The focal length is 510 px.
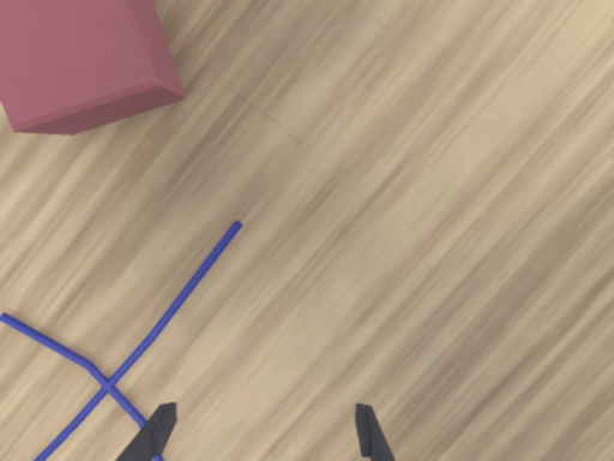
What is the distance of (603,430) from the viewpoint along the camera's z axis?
194 mm

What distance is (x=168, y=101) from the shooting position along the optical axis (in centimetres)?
15.9

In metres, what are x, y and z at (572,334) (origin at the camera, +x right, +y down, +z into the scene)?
(0.098, 0.038, 0.187)

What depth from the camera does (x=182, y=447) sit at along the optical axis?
0.187 m

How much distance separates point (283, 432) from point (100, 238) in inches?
3.79

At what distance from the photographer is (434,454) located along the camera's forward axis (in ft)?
0.631

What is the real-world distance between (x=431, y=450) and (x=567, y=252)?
8.9 cm

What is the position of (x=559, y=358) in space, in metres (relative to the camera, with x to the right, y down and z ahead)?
(0.094, 0.047, 0.188)

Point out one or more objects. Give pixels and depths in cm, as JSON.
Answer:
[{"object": "block", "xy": [83, 64], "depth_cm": 12.7}]

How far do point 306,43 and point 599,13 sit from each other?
0.098m

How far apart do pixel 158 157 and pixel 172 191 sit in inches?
0.47

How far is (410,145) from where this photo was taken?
17.3 cm

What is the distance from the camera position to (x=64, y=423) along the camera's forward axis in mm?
184

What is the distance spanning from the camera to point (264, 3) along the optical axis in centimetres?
16.3

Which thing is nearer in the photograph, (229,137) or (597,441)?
(229,137)

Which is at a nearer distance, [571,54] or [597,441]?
[571,54]

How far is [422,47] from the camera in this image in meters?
0.168
